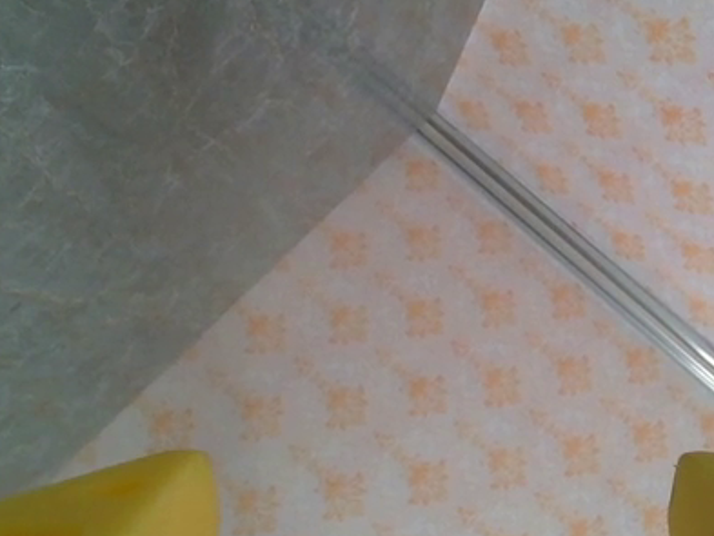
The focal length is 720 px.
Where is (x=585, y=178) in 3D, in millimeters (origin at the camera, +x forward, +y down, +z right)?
(811, -104, 269)

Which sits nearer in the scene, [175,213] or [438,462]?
[175,213]

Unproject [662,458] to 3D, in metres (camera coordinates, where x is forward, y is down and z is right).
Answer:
(0.851, 0.233, 0.372)

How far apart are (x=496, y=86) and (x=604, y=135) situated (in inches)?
5.49

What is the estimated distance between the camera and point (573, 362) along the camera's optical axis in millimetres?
875

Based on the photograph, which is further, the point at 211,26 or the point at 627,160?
the point at 627,160

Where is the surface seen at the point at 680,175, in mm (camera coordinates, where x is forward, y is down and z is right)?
(702, -95, 333)

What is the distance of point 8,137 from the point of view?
0.276 metres

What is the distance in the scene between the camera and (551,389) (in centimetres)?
86.2

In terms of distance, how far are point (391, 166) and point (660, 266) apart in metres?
0.360

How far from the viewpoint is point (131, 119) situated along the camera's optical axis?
333 millimetres

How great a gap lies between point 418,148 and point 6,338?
0.632 meters

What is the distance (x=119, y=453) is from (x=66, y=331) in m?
0.360

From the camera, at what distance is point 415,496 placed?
0.805m

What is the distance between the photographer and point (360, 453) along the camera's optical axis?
812mm

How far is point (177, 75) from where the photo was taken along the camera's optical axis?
33.5cm

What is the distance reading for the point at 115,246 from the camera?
0.425 m

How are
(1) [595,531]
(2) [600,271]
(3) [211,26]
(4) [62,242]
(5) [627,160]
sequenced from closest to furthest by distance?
(3) [211,26]
(4) [62,242]
(5) [627,160]
(1) [595,531]
(2) [600,271]

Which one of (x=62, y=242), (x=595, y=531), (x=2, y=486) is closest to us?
(x=62, y=242)

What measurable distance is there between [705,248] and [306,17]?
559 millimetres

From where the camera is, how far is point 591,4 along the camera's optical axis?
0.622 meters

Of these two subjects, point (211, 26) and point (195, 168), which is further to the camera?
point (195, 168)

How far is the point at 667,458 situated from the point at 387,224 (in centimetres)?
44.9
